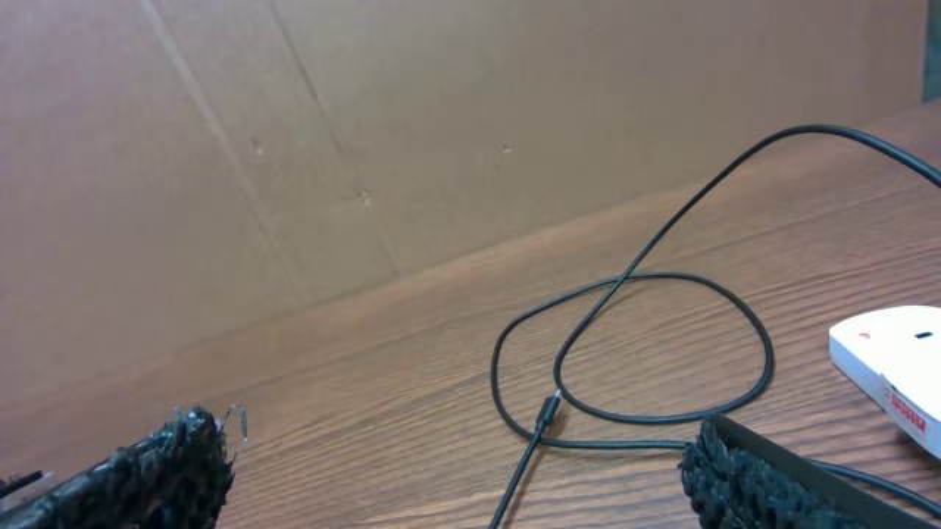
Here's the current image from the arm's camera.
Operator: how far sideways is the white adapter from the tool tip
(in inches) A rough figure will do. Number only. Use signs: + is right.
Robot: 9
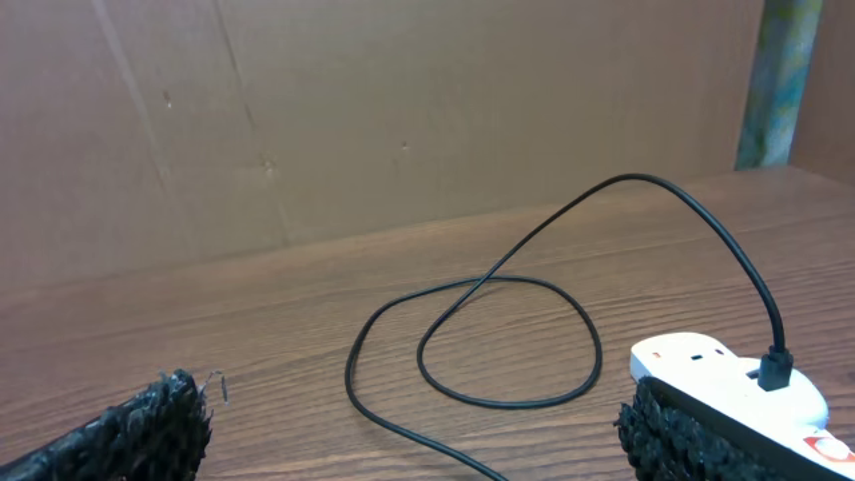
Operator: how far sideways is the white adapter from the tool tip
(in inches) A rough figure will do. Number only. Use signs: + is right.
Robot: 7
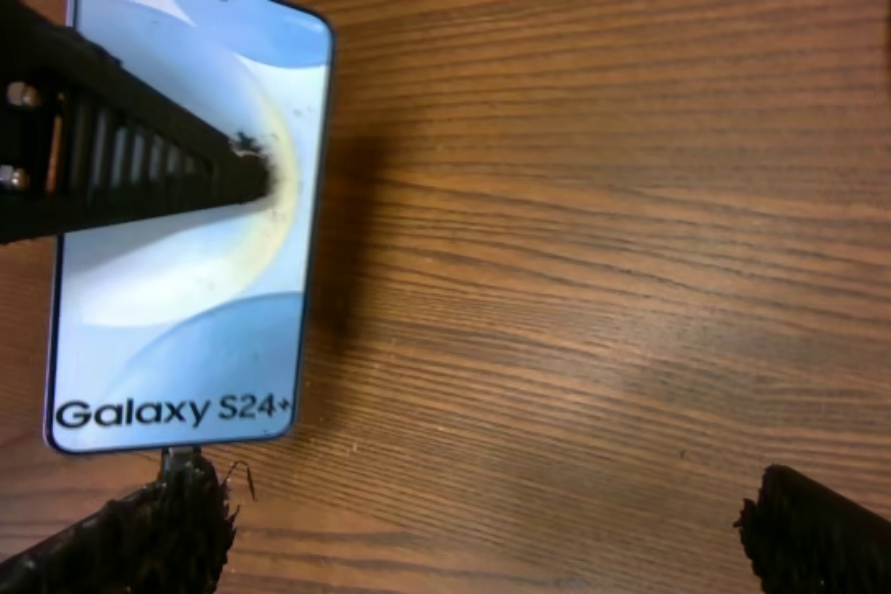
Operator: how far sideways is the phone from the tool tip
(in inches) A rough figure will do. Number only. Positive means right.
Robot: -4
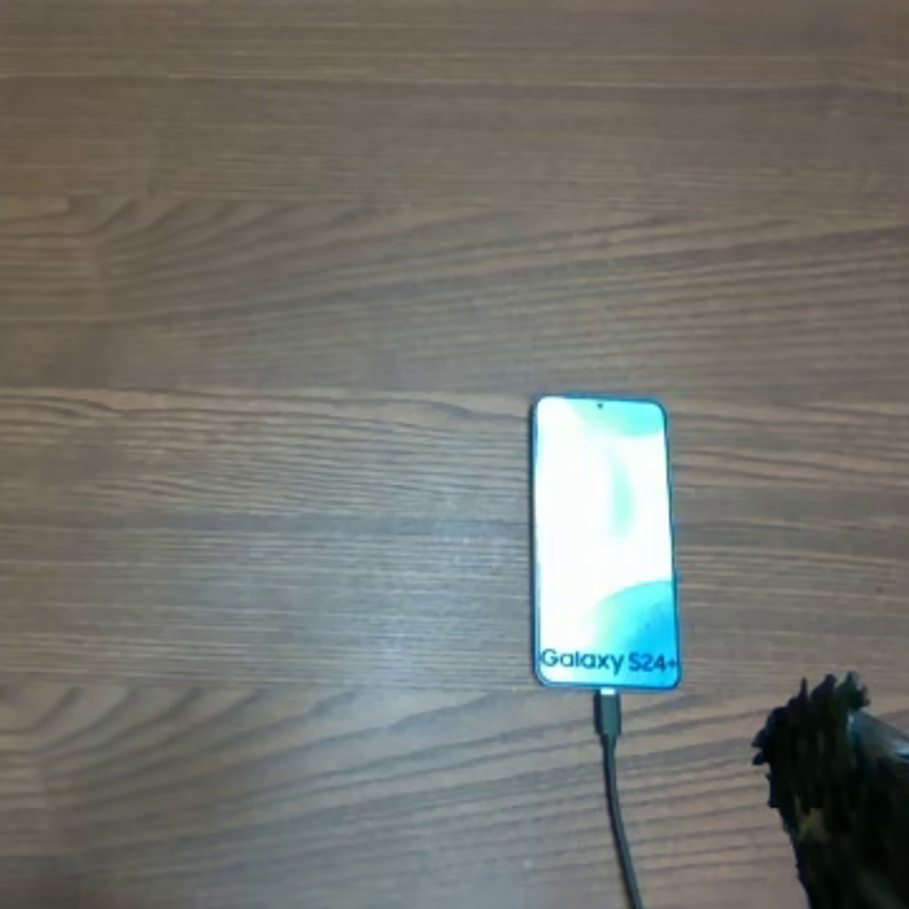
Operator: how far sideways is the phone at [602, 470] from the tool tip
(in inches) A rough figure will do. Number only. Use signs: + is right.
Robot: 6
